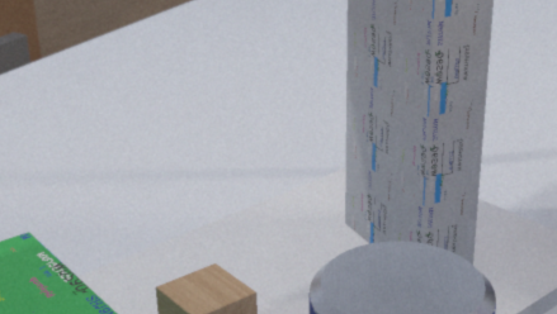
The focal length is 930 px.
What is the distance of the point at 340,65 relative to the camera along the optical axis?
3.014 feet

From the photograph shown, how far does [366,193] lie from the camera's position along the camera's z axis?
1.834 feet

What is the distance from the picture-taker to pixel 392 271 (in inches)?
13.14

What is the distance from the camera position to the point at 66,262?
583 mm

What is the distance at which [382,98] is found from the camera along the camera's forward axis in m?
0.519

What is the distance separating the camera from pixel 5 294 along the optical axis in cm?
39.2
